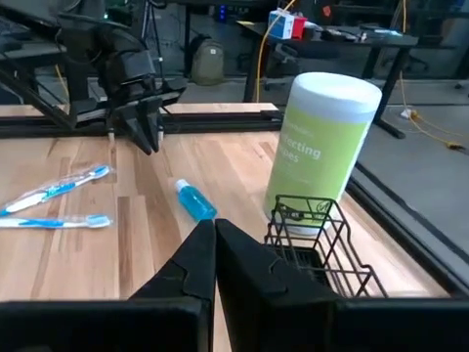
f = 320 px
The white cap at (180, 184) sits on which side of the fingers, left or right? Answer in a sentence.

I'm going with left.

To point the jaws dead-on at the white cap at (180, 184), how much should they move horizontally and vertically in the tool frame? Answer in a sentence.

It's 2.5 centimetres left and 14.4 centimetres down in the gripper's frame.

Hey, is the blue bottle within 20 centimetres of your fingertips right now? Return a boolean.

false

